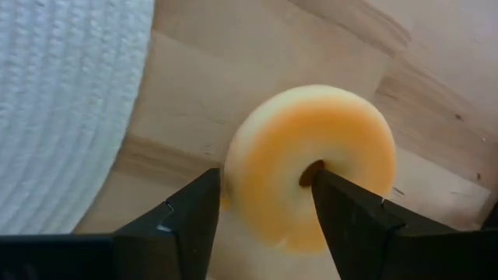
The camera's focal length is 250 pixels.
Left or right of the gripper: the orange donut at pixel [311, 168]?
Easy: right.
